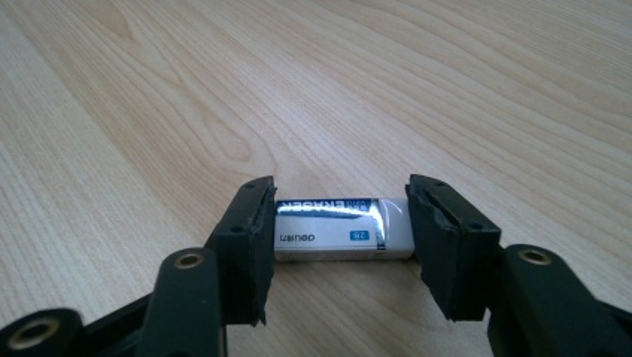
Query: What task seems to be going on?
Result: The gripper seems to be grasping an eraser on a table, perhaps to pick it up.
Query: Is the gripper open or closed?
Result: The gripper is partly open, with its jaws closed in on an object between them.
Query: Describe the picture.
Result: Two black gripper jaws sit at either end of a white eraser in a blue-and-white sleeve on a light wood-grain surface.
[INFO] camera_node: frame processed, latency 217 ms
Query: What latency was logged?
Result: 217 ms
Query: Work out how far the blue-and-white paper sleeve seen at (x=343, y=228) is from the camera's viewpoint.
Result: ~8.4 cm
